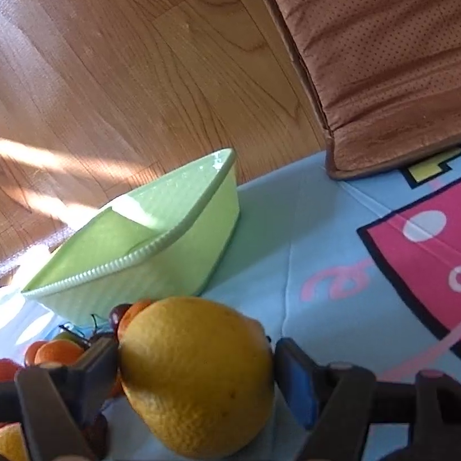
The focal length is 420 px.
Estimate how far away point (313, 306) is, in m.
0.209
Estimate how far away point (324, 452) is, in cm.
6.0
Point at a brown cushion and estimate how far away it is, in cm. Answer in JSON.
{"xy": [429, 15], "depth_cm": 31.6}
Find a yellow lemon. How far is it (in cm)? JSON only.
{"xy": [195, 363], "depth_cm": 11.6}
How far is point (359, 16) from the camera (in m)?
0.336
